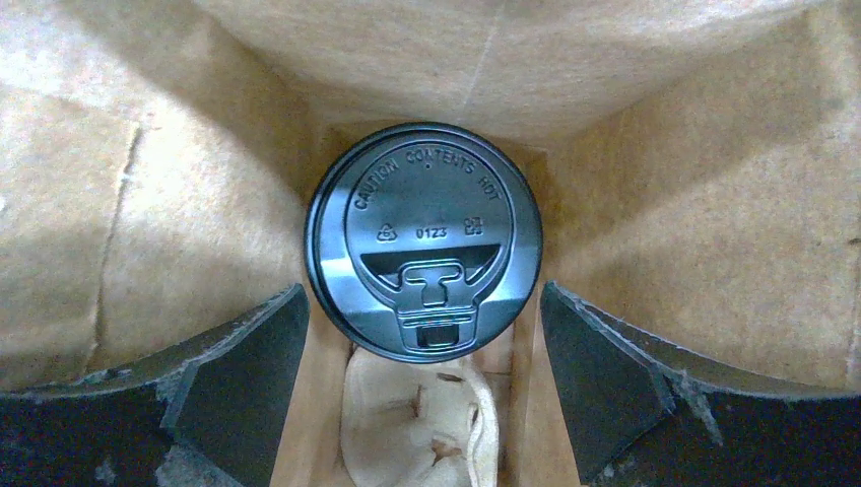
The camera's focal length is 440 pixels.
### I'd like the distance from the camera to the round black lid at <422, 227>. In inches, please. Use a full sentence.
The round black lid at <422, 227> has a depth from the camera of 6.0 inches.

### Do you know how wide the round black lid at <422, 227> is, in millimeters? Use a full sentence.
The round black lid at <422, 227> has a width of 84 millimeters.

